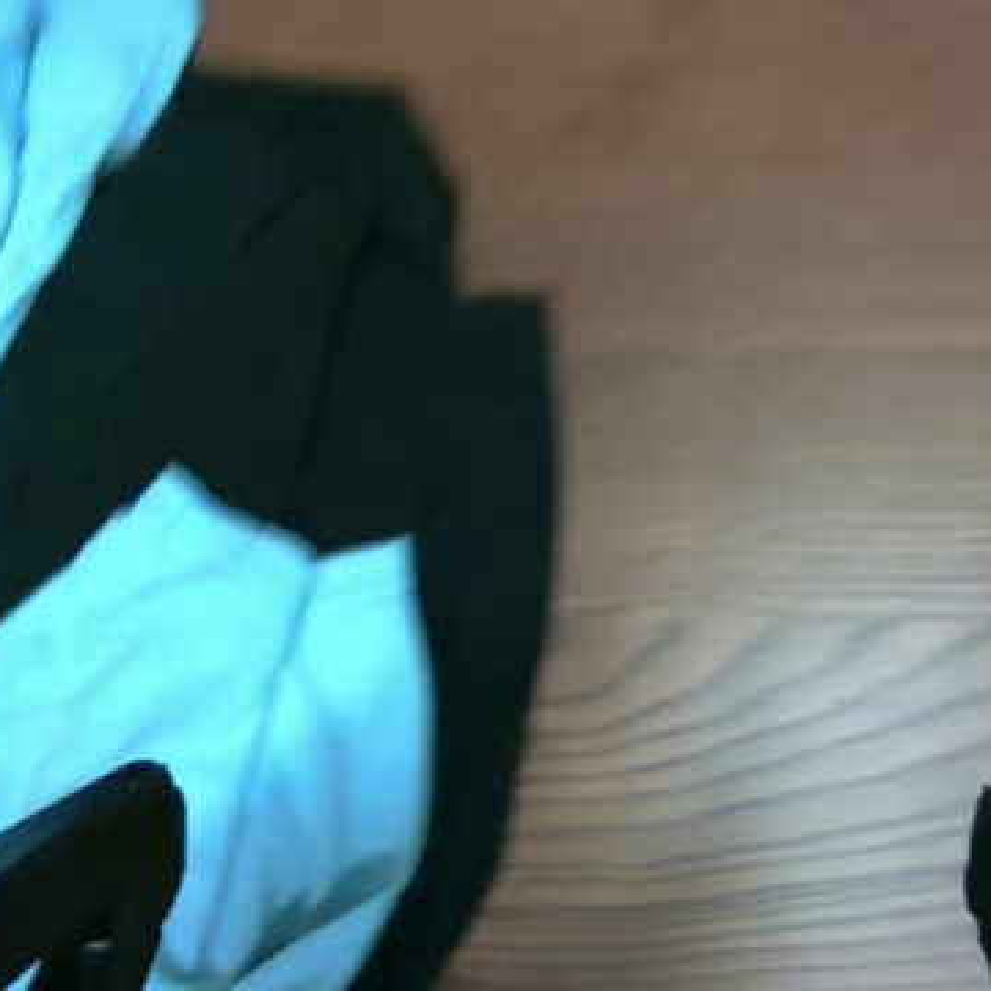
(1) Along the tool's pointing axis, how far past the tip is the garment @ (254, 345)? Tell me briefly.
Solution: Depth-wise, along the approach, the garment @ (254, 345) lies in front of the fingers by 21.2 cm.
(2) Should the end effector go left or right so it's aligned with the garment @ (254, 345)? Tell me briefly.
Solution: Compared with the jaws, the garment @ (254, 345) is off to the left.
